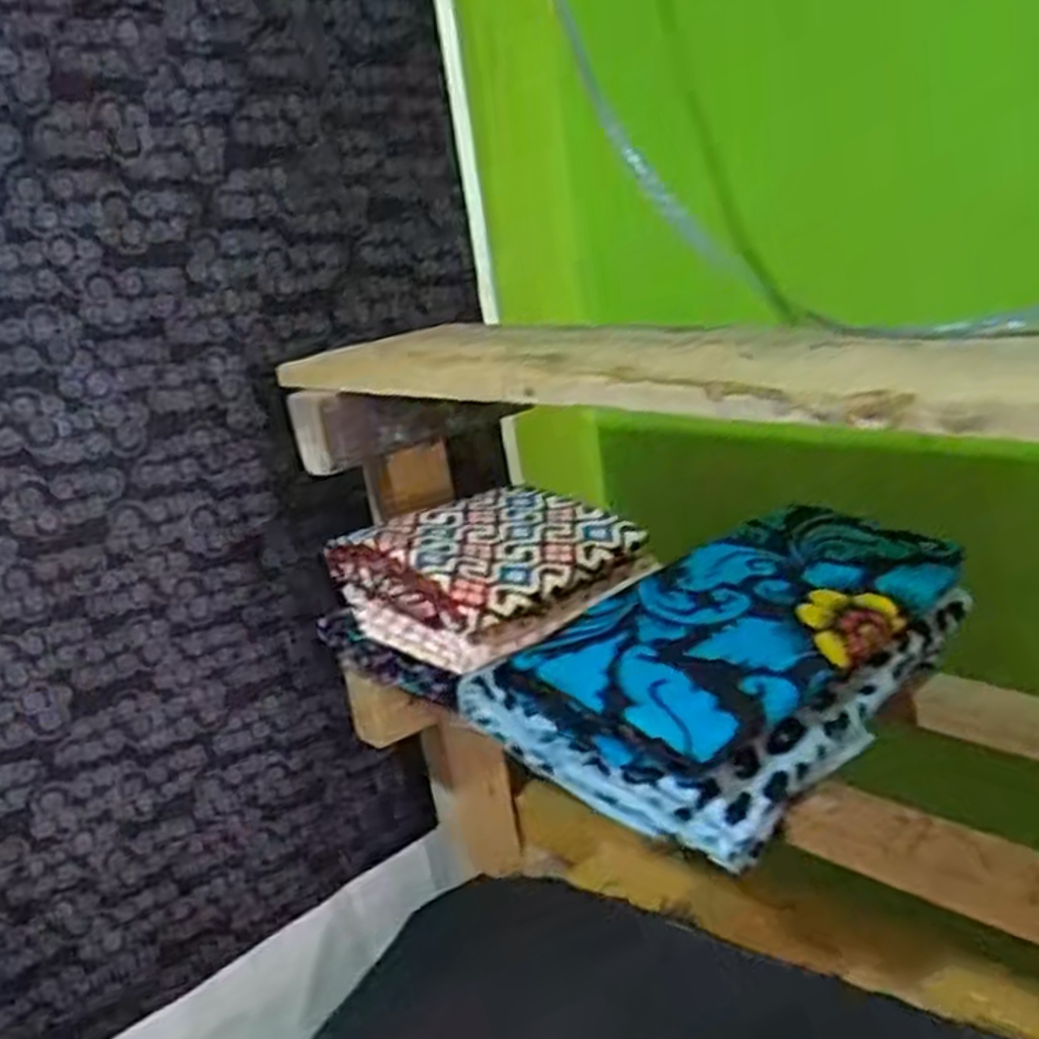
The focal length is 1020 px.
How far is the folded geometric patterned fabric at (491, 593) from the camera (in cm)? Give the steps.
Opposite edges: (362, 636), (646, 531)
Actual span ≈ 21.5 cm
Span in pixels = √((646 - 362)² + (636 - 531)²) = 303 px
Distance = focal length × actual span / span in pixels = 1020 × 21.5 / 303 = 72.4 cm
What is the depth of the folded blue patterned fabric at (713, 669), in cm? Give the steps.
Opposite edges: (551, 783), (962, 551)
Actual span ≈ 29.2 cm
Span in pixels = √((962 - 551)² + (783 - 551)²) = 472 px
Distance = focal length × actual span / span in pixels = 1020 × 29.2 / 472 = 63.1 cm
